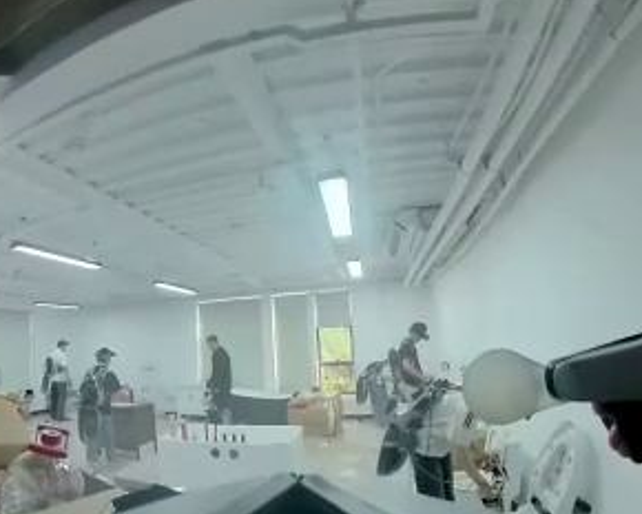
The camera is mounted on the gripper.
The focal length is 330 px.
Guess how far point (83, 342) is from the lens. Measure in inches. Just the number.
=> 159.1
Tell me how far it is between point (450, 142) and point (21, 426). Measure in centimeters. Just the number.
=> 290.6
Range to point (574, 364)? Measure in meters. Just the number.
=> 0.158
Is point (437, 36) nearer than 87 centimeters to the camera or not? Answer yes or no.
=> No.
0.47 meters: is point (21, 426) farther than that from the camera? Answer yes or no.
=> Yes.
